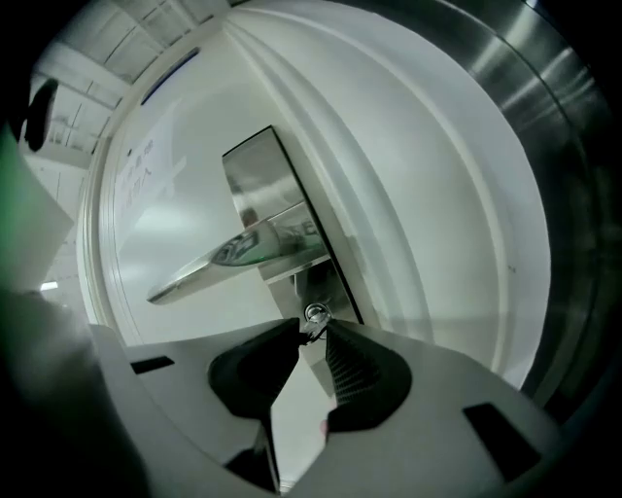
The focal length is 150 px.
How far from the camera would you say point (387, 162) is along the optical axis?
8.8 centimetres

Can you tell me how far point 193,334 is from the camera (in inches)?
6.51

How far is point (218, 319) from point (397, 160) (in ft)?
0.798

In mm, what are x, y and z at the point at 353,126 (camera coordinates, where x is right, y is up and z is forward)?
(31, 92, 91)

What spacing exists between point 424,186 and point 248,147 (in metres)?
0.168

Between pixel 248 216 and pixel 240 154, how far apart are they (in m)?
0.073

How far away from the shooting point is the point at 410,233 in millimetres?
90

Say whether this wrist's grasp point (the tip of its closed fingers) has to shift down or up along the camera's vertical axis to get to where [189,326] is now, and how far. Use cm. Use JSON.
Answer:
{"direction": "down", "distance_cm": 6.4}

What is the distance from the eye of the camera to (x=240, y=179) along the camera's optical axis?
13.5 cm

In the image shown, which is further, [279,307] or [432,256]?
[279,307]

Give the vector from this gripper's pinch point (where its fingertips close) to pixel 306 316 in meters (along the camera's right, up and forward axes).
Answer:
(0.002, -0.010, 0.021)

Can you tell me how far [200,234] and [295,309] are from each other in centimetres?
14.3

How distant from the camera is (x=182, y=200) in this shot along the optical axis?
157 mm

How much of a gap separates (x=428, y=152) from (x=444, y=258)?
0.076 meters

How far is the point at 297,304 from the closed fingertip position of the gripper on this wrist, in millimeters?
24

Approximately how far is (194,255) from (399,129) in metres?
0.244

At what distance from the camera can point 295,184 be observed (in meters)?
0.127

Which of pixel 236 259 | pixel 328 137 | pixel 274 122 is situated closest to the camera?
pixel 236 259

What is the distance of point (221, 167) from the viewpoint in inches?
5.73

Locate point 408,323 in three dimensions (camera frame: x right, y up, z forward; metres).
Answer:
(0.076, -0.059, 0.096)

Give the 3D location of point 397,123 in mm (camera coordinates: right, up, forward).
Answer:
(63, 92, 80)

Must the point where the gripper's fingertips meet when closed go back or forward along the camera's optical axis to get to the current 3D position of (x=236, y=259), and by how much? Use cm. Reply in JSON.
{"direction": "back", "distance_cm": 3.1}

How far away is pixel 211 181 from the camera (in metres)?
0.148

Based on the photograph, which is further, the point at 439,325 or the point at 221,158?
the point at 221,158

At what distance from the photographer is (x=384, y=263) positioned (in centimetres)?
9.8

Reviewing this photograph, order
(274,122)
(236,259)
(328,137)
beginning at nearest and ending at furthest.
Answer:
(236,259) < (328,137) < (274,122)
